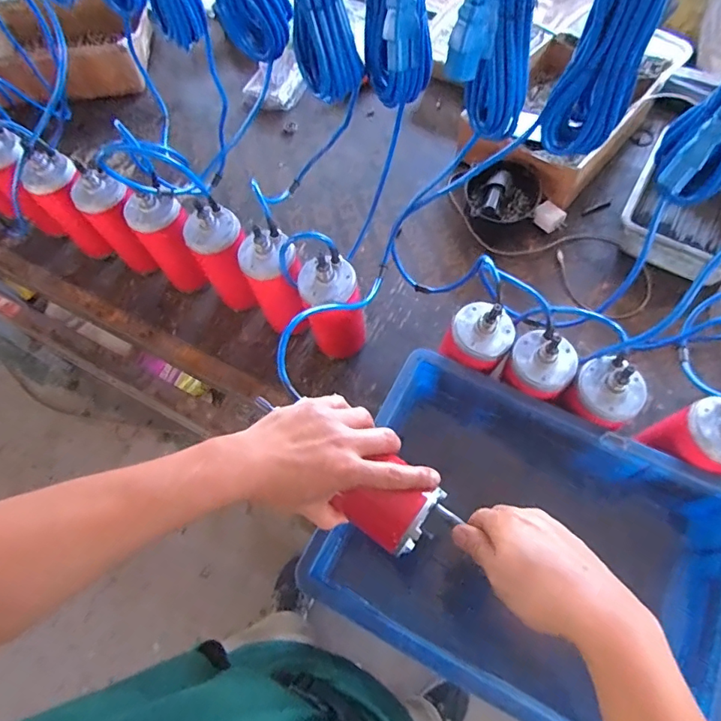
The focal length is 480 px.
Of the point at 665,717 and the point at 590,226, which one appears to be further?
the point at 590,226

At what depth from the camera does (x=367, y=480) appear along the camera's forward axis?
1.414ft

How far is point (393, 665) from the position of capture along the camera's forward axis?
3.906 feet

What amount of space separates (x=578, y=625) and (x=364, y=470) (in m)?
0.197

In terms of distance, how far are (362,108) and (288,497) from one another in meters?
0.831

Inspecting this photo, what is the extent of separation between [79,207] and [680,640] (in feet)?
2.984

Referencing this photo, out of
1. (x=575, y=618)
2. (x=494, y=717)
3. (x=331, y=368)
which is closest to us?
(x=575, y=618)

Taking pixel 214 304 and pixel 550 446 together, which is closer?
pixel 550 446

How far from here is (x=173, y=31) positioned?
0.576 m

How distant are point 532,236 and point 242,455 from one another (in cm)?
63.2

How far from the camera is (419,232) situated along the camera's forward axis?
2.716 feet

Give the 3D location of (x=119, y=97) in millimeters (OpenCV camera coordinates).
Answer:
(-482, -530, 986)

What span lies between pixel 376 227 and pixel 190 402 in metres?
0.414

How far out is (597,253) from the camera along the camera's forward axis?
2.545 feet

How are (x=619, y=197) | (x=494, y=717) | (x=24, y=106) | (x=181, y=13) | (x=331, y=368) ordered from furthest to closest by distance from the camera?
(x=494, y=717), (x=24, y=106), (x=619, y=197), (x=331, y=368), (x=181, y=13)

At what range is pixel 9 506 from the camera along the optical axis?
0.351 metres

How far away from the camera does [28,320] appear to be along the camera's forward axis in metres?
0.810

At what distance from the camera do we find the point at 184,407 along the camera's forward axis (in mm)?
725

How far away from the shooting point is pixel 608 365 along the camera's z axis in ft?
1.726

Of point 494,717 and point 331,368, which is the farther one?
point 494,717

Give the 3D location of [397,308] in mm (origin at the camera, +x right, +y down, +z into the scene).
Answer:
(60, -84, 774)

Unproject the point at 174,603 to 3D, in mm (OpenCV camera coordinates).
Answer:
(-484, 635, 1301)

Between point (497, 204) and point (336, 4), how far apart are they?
0.421 metres
